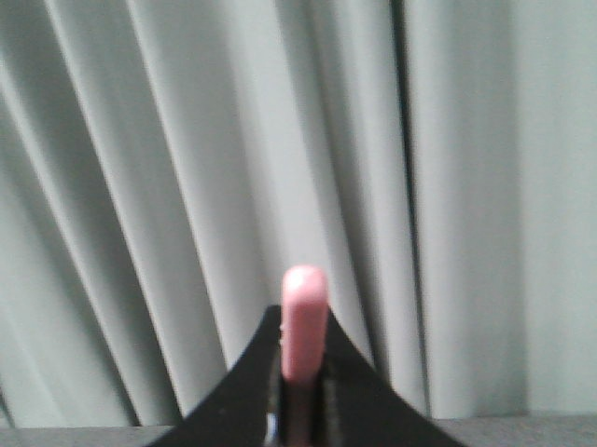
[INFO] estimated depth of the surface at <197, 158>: 20in.
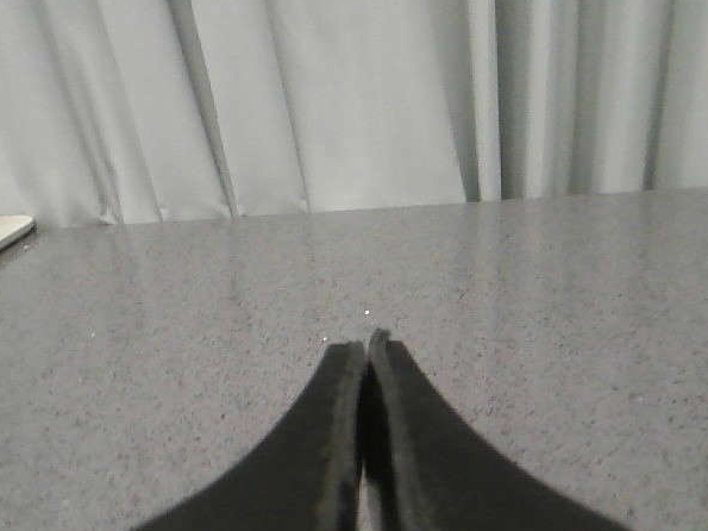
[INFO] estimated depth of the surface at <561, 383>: 14in.
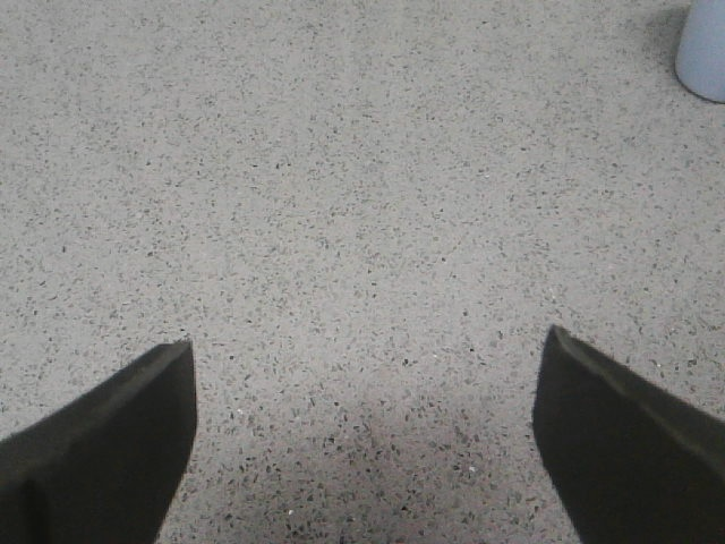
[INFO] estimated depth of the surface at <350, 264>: 12in.
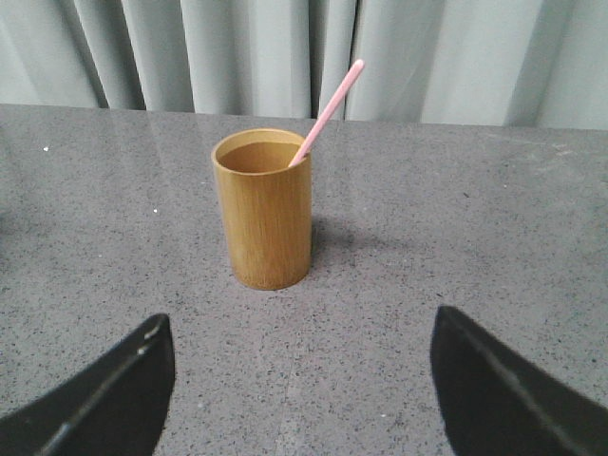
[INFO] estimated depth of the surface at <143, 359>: 4in.
